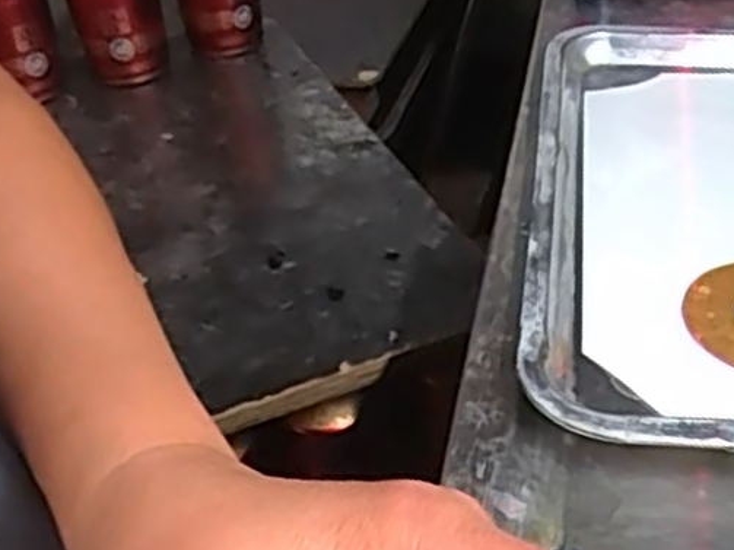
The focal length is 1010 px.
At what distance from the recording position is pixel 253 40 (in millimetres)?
1070

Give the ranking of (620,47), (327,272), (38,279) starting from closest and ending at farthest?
(38,279)
(620,47)
(327,272)

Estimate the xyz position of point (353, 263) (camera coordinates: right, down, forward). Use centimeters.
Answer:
(-0.8, -0.8, 74.1)

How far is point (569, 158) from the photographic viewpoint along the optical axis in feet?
1.714

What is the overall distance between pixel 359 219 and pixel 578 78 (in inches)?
9.16

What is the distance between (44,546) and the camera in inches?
11.40

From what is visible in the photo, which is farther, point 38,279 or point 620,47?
point 620,47

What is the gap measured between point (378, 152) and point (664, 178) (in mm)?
374

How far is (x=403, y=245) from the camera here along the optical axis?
741 millimetres

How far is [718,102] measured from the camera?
576 millimetres

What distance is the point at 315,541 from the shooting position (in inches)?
8.21

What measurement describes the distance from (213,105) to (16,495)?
2.392ft

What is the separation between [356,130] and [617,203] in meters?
0.434

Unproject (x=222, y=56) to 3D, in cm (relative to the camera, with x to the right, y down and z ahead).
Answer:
(-14.5, -22.2, 105.0)

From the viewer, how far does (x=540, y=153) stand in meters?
0.512

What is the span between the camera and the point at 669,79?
23.34 inches

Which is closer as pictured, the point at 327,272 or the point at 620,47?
the point at 620,47

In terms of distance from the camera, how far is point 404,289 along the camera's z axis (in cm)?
69.6

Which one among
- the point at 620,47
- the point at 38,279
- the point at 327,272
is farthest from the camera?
the point at 327,272

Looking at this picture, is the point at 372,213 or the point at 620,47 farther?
the point at 372,213

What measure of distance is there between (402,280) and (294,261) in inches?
3.56

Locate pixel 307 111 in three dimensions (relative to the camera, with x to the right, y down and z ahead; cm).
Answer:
(-5.4, -15.2, 95.4)

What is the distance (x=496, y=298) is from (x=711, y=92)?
22.4 cm
